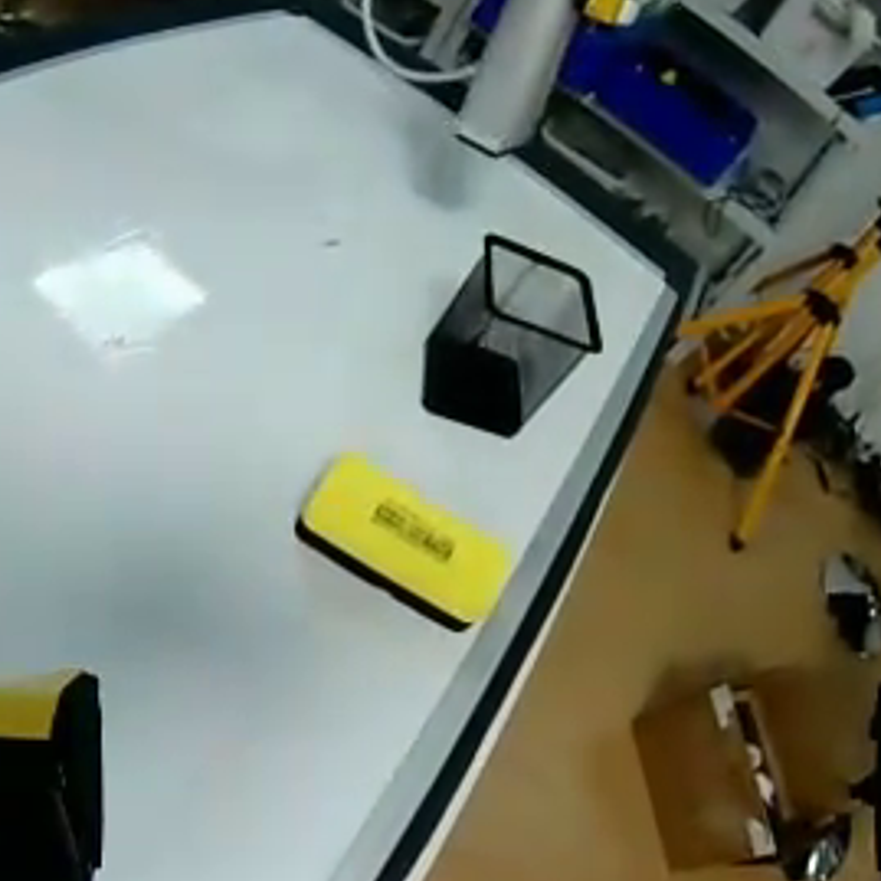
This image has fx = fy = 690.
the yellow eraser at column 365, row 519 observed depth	13.6 inches
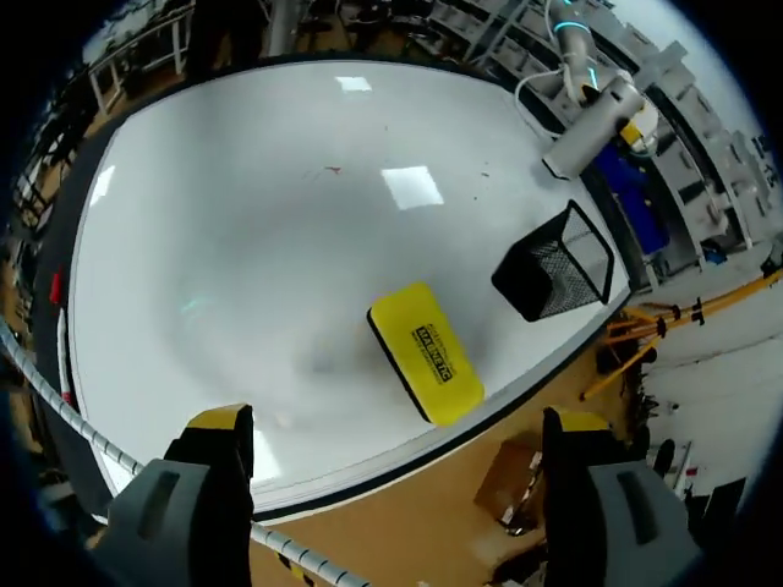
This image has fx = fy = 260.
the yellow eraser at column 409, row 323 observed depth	7.5 inches
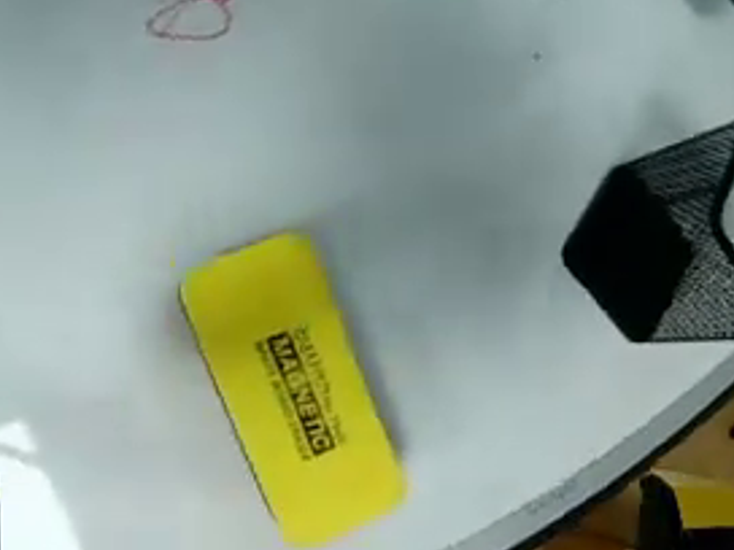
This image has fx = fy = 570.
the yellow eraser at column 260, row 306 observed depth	7.6 inches
